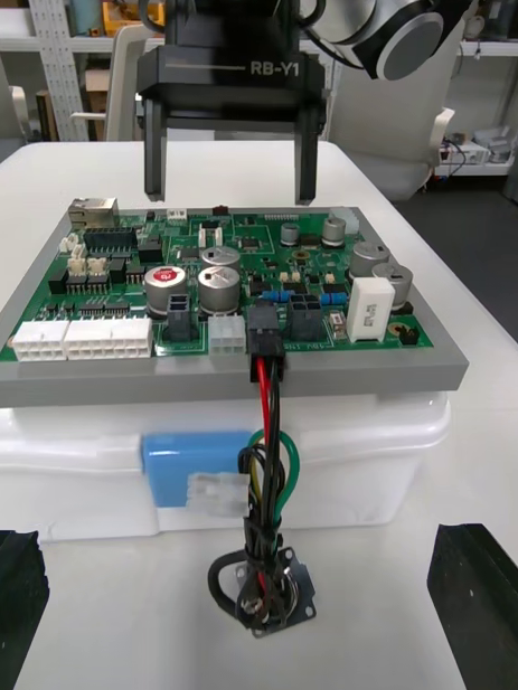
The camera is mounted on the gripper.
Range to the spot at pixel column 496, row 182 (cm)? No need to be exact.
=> 334 centimetres.
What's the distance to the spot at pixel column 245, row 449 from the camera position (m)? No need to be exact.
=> 0.16 metres.
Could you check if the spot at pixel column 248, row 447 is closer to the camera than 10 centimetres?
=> No.
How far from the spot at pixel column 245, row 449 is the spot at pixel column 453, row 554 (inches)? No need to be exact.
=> 3 inches.
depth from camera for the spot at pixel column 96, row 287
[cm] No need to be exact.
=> 21 centimetres.
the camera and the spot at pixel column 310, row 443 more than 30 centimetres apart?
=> No.
